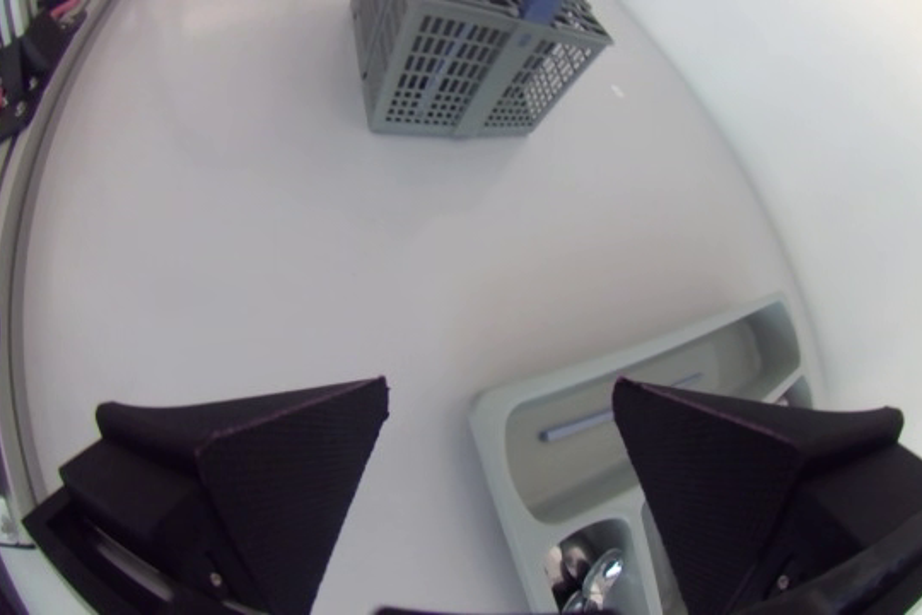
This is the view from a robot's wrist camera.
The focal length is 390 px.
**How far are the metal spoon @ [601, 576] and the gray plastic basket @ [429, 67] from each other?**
12.9 inches

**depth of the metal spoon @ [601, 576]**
7.3 inches

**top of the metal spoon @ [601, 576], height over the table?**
1.1 inches

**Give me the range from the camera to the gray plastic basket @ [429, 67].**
8.1 inches

